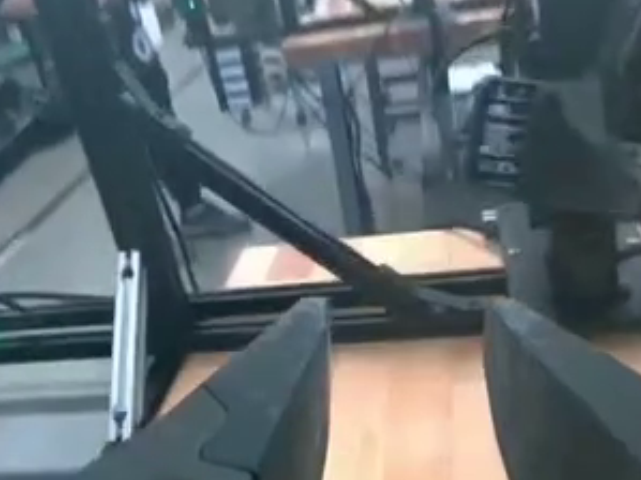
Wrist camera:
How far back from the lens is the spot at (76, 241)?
287.1 cm
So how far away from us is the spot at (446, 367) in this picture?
54.9 cm
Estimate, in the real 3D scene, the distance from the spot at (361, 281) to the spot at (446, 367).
9.8 cm
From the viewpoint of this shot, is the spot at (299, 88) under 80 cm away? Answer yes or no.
no
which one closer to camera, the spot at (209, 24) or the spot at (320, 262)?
the spot at (320, 262)
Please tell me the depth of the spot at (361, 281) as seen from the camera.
57.7 cm
